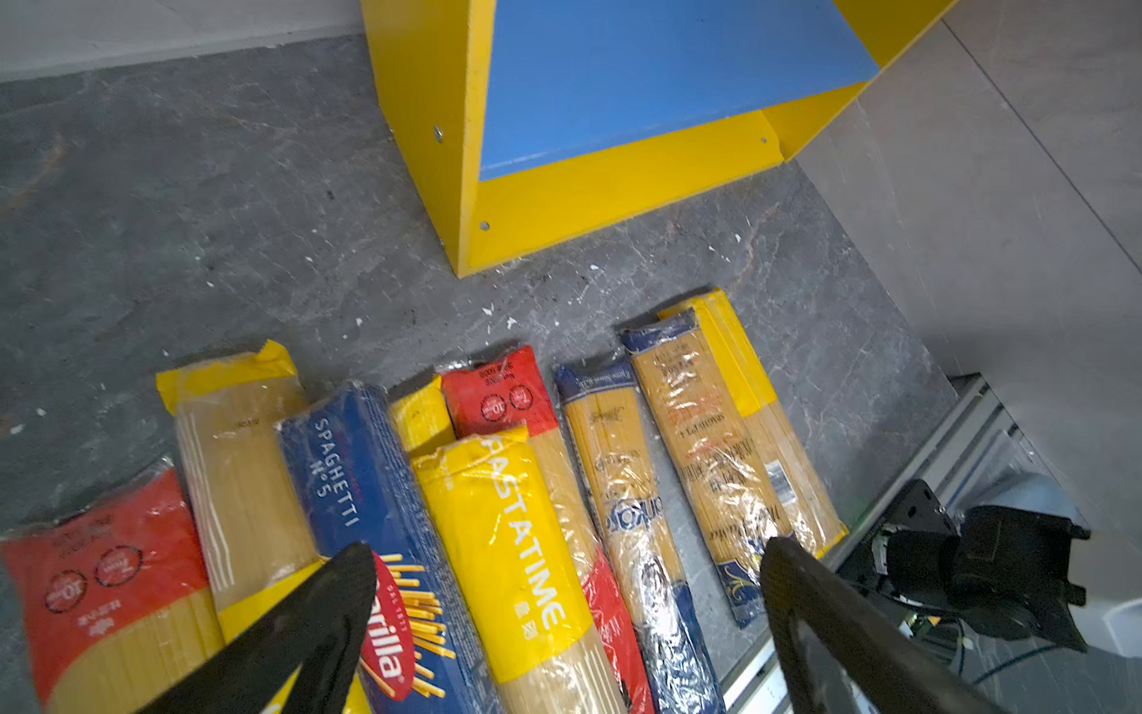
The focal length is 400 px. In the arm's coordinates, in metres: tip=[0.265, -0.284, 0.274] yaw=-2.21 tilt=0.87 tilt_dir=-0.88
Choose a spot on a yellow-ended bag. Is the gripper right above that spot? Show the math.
Yellow-ended bag: pixel (423, 420)
Going straight down, the gripper lands at: (486, 528)
Gap right in the picture ~ -0.052 m
Gap up in the picture ~ 0.073 m
Picture right, in the arm's axes = (cos(yaw), sin(yaw)) = (cos(-2.21), sin(-2.21)) = (-0.597, -0.803)
Picture up, in the arm's axes = (-sin(yaw), cos(yaw)) = (0.803, -0.597)
Move = gap right * picture right + gap up * picture up = -0.052 * (-0.597, -0.803) + 0.073 * (0.803, -0.597) = (0.090, -0.002) m
Goal = tip + move = (0.265, -0.284) + (0.090, -0.002) = (0.355, -0.286) m
Distance to move = sqrt(0.090**2 + (-0.002)**2) = 0.090 m
Lined up (within 0.02 m)? 0.090 >= 0.02, so no
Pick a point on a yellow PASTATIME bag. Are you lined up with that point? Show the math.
Yellow PASTATIME bag: pixel (513, 531)
Going straight down, the gripper lands at: (486, 528)
Gap right in the picture ~ 0.019 m
Gap up in the picture ~ -0.002 m
Picture right, in the arm's axes = (cos(yaw), sin(yaw)) = (cos(-2.21), sin(-2.21)) = (-0.597, -0.803)
Picture up, in the arm's axes = (-sin(yaw), cos(yaw)) = (0.803, -0.597)
Move = gap right * picture right + gap up * picture up = 0.019 * (-0.597, -0.803) + (-0.002) * (0.803, -0.597) = (-0.013, -0.014) m
Goal = tip + move = (0.265, -0.284) + (-0.013, -0.014) = (0.252, -0.298) m
Distance to move = sqrt((-0.013)**2 + (-0.014)**2) = 0.019 m
Lined up (within 0.02 m)? 0.019 < 0.02, so yes
